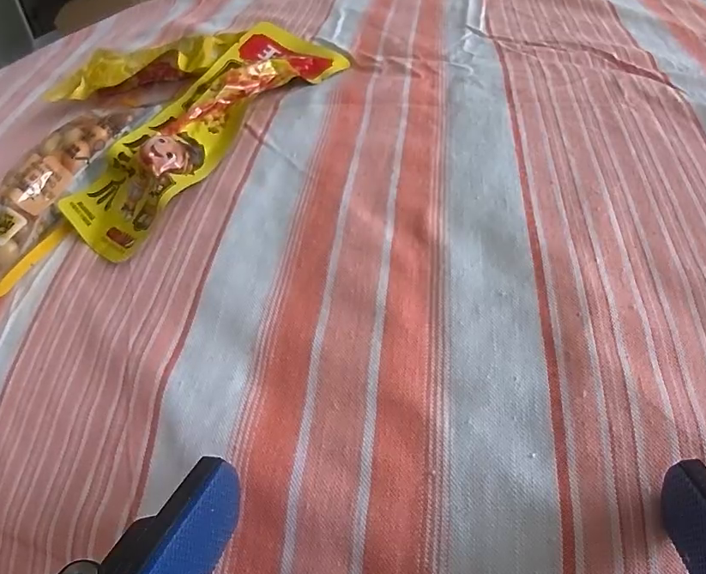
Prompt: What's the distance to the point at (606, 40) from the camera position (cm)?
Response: 24.1

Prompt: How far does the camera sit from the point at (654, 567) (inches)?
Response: 3.4

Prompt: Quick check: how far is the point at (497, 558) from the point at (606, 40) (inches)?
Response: 10.3

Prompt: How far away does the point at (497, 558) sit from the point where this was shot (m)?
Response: 0.099

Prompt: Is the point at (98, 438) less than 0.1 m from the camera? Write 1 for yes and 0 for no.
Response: 0

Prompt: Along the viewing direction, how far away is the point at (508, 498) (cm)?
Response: 10.7

